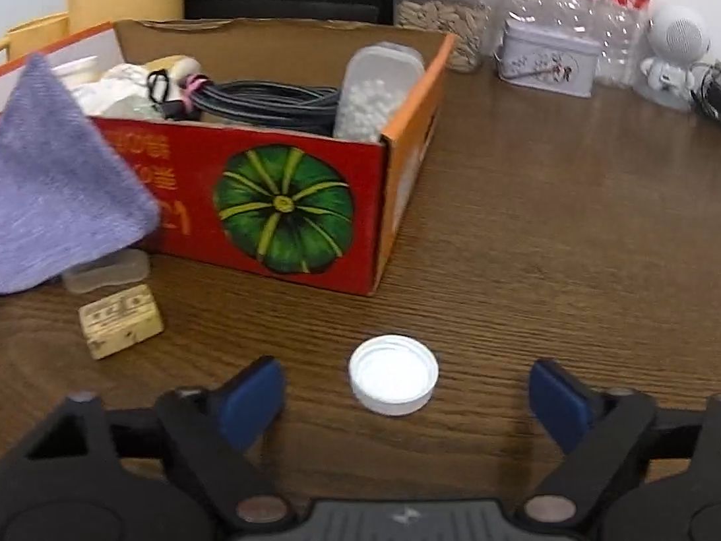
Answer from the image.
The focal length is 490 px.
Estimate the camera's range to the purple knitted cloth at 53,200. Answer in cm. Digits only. 19.6
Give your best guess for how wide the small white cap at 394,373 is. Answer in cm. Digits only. 3.0
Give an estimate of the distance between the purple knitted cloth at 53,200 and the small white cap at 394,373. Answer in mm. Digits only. 187
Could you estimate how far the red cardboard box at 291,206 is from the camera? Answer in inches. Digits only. 7.1
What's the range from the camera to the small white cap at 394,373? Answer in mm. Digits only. 163
